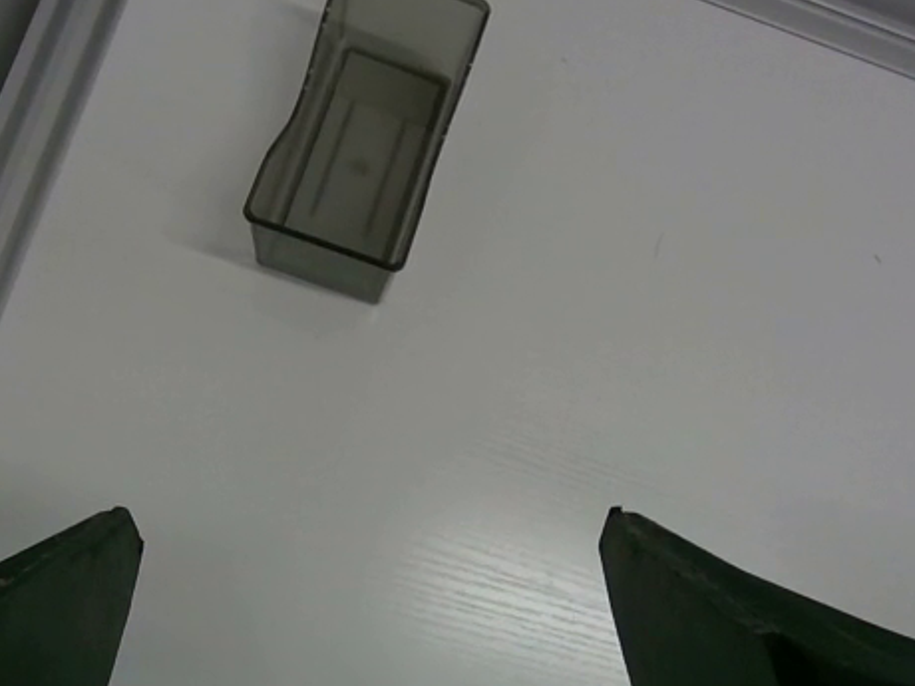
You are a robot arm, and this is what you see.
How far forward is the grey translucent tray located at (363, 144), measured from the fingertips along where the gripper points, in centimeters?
33 centimeters
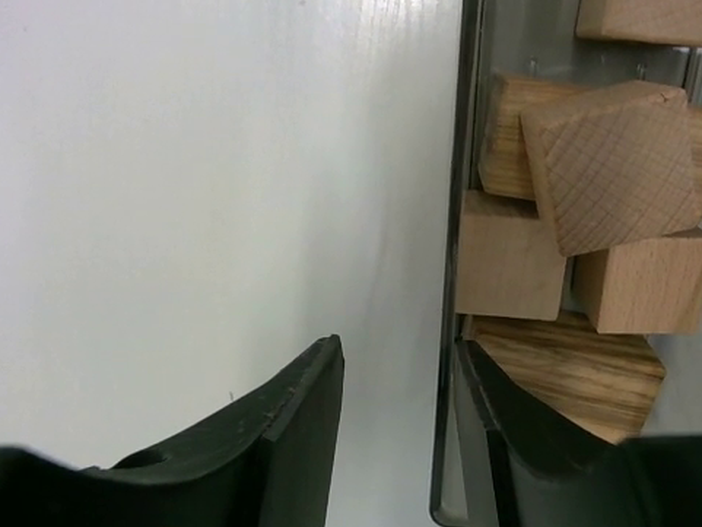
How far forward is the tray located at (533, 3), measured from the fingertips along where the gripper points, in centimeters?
8 centimeters
